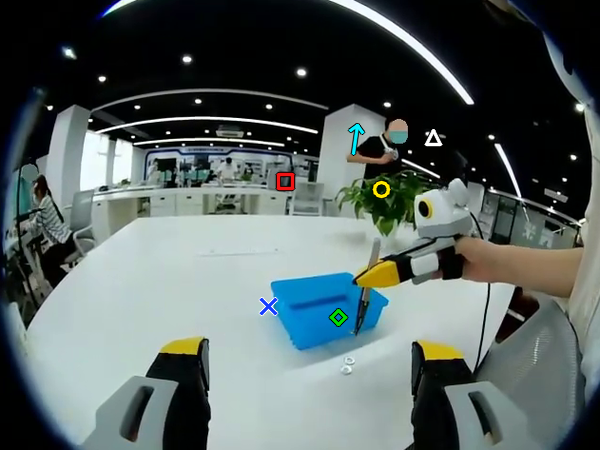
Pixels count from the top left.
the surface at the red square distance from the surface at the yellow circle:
115.9 inches
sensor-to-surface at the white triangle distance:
125.4 inches
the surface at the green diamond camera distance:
9.7 inches
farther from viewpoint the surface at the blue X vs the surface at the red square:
the surface at the red square
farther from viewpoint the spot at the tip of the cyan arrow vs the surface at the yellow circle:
the spot at the tip of the cyan arrow
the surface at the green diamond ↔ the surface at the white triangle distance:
174.3 inches
